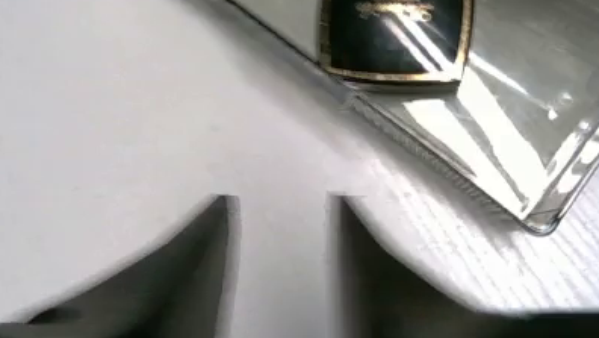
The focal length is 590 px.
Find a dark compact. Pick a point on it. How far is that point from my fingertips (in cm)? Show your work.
Where the fingertips would meet: at (282, 210), depth ≈ 14.9 cm
Dark compact: at (395, 5), depth ≈ 25.7 cm
Forward = object depth − fingertip depth = 25.7 − 14.9 = 10.8 cm
Right of the fingertips ≈ 4.4 cm
Down from the fingertips ≈ -7.7 cm
Distance = √(forward² + right² + down²) = √(10.8² + 4.4² + (-7.7)²) = 14.0 cm
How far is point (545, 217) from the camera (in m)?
0.256
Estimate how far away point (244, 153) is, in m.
0.283
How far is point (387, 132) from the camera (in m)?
0.274
